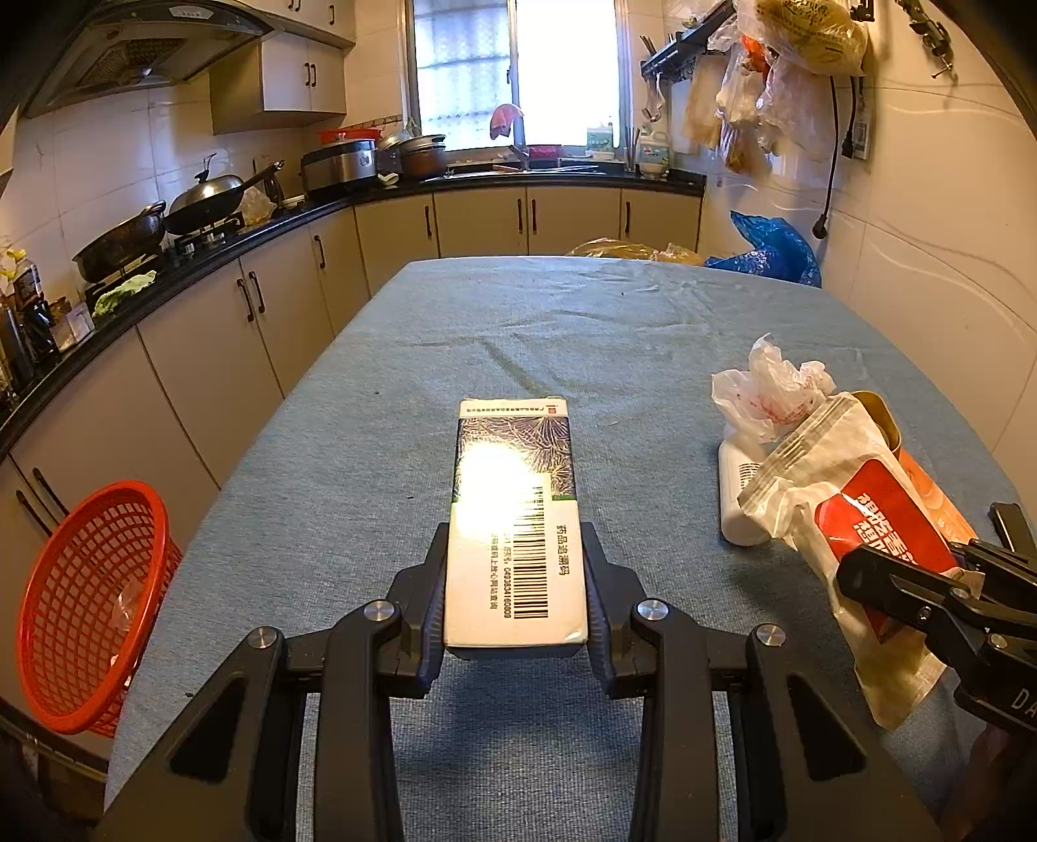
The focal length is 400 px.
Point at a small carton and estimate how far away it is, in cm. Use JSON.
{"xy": [516, 598], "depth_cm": 8.9}
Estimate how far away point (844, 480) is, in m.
0.114
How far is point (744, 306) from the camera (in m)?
0.406
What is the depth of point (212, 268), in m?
0.706
